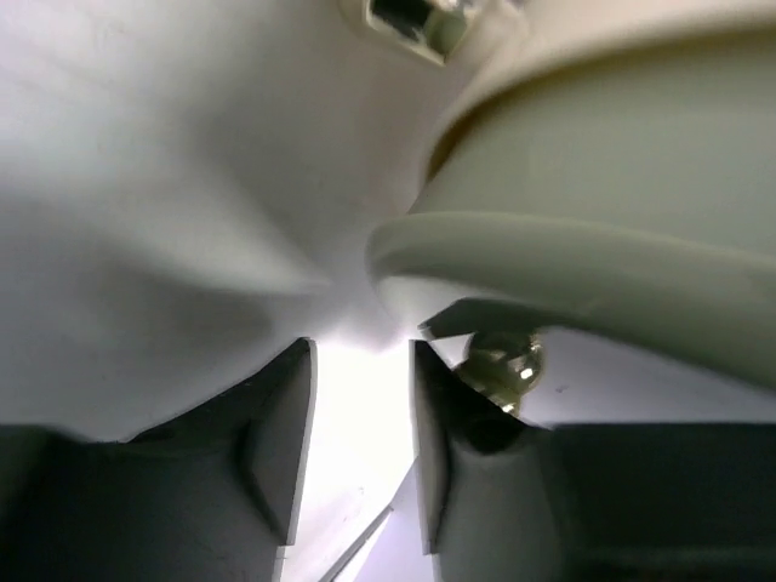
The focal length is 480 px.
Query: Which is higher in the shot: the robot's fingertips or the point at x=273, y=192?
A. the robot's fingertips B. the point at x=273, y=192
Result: B
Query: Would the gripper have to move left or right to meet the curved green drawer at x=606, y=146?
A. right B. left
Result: A
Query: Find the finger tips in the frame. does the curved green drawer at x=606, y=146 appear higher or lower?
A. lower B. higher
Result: B
